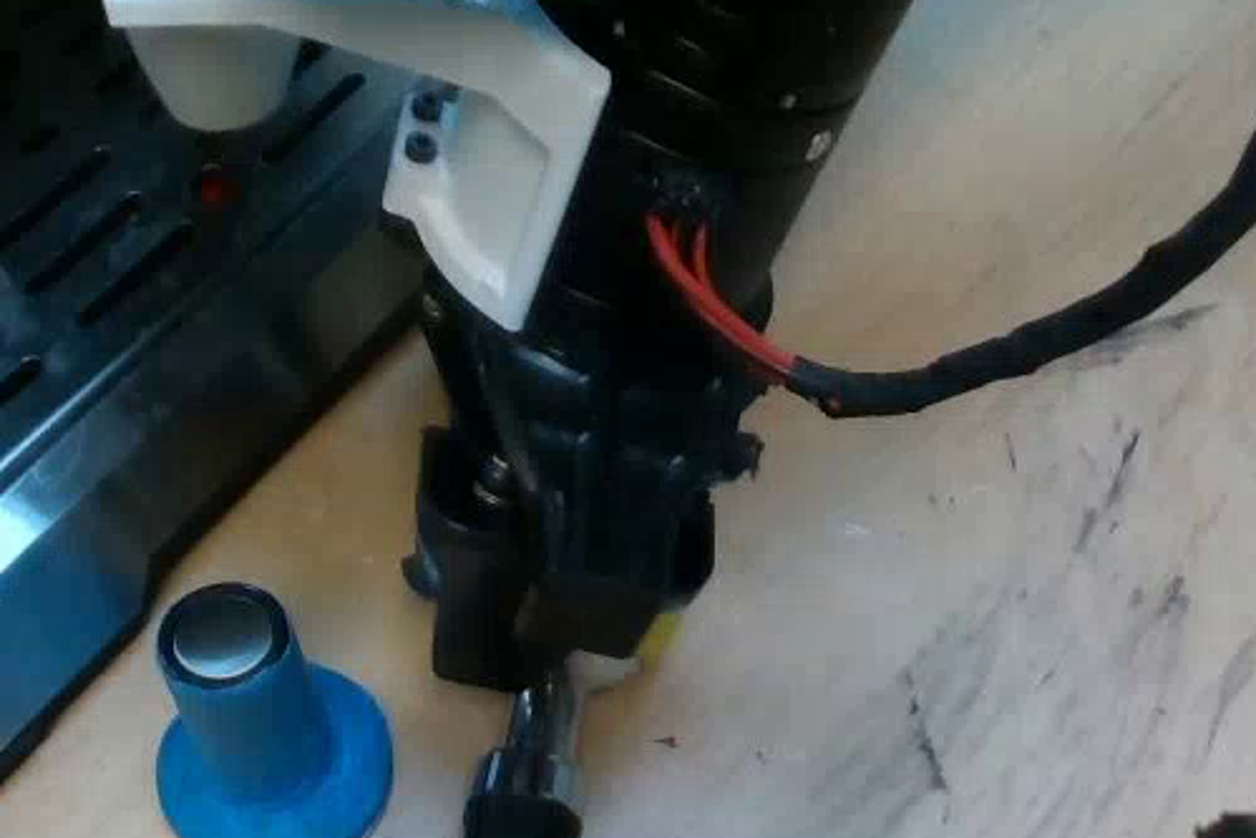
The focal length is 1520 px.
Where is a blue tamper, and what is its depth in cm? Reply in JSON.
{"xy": [263, 738], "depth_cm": 30.3}
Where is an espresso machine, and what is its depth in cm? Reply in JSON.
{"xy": [39, 449], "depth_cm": 32.2}
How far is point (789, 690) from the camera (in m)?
0.367
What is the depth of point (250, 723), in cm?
29.5
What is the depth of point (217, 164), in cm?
36.2
